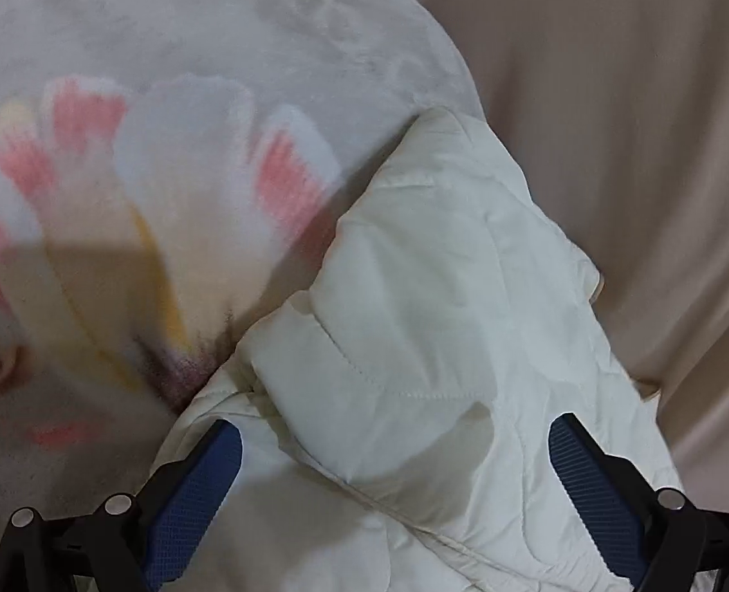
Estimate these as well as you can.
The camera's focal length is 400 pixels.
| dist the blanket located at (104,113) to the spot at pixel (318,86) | 88 millimetres |
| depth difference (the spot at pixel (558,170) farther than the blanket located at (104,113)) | 154 millimetres |
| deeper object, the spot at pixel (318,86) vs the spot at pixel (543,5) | the spot at pixel (543,5) |
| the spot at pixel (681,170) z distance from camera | 187 millimetres |
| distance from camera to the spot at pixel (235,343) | 113 millimetres |
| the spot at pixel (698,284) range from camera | 219 millimetres |
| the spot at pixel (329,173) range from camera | 155 millimetres |
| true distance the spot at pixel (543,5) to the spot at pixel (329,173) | 182 millimetres |
